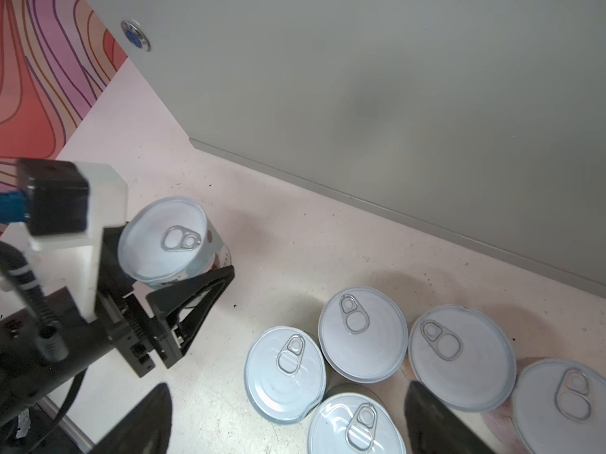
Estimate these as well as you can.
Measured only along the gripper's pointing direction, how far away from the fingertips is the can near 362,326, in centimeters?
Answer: 11.9 cm.
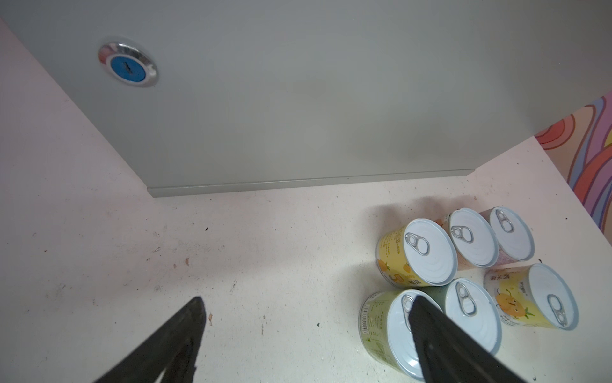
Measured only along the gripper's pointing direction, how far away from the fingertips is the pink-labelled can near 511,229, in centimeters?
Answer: 18.8 cm.
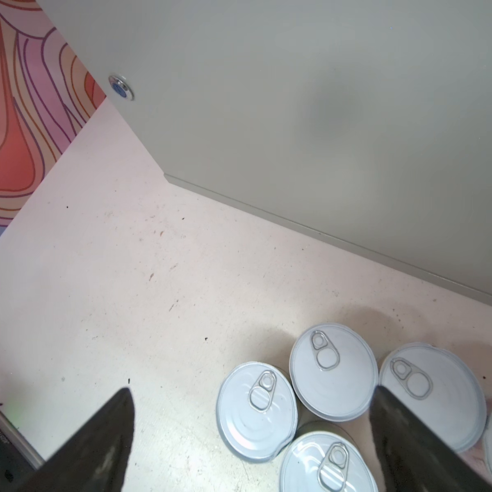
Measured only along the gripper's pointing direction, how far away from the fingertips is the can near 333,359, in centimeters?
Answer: 11.5 cm.
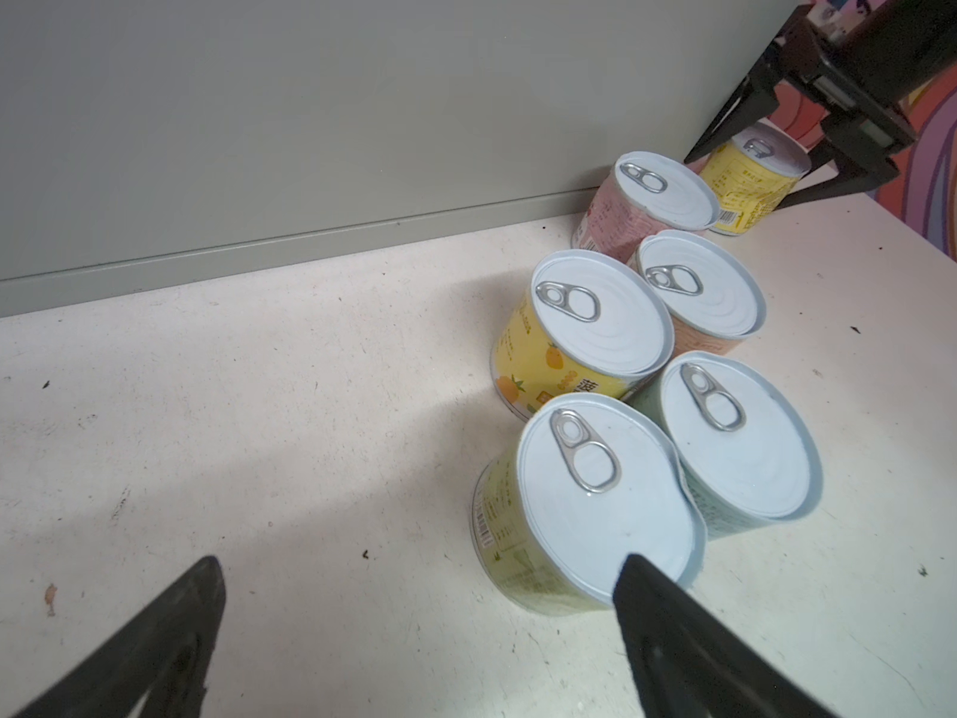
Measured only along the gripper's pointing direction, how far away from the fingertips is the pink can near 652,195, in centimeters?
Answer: 21.9 cm.
